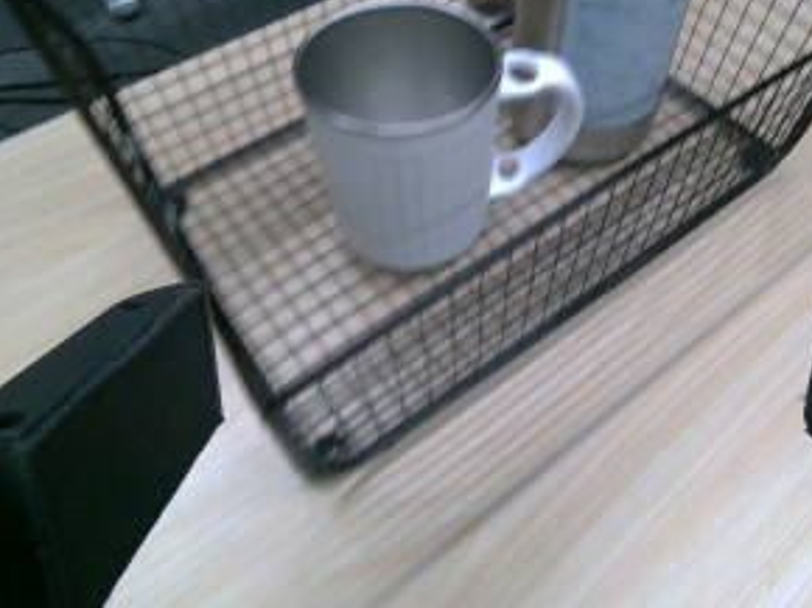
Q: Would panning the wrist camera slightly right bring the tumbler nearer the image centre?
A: Yes
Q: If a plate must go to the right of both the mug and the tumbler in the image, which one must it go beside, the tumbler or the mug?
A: The tumbler
